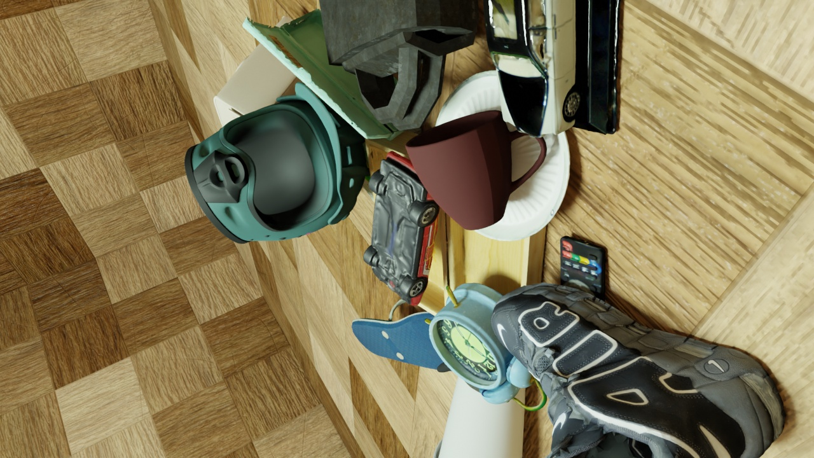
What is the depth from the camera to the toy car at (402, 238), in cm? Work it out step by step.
Opposite edges: (408, 160), (400, 297)
Real size across the view ≈ 15.8 cm
Size in the image = sqrt((408 - 400)^2 + (297 - 160)^2) = 137 px
Focal length ≈ 580 px
Distance = focal length * real size / size in the image = 580 * 15.8 / 137 = 66.9 cm
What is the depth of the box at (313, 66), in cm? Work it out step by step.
Opposite edges: (249, 18), (381, 138)
Real size across the view ≈ 20.0 cm
Size in the image = sqrt((381 - 249)^2 + (138 - 18)^2) = 178 px
Distance = focal length * real size / size in the image = 580 * 20.0 / 178 = 65.2 cm
